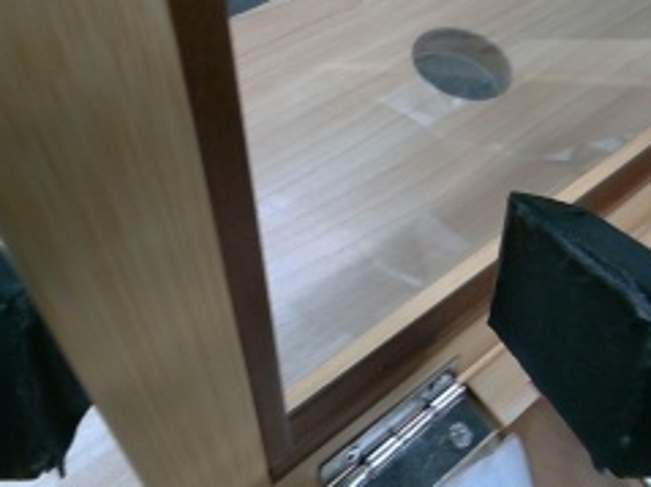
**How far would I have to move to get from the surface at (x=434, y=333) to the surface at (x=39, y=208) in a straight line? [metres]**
0.089

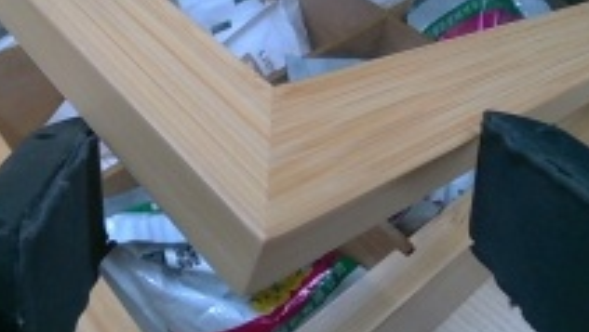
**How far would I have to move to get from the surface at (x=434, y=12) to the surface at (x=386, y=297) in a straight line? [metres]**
0.126

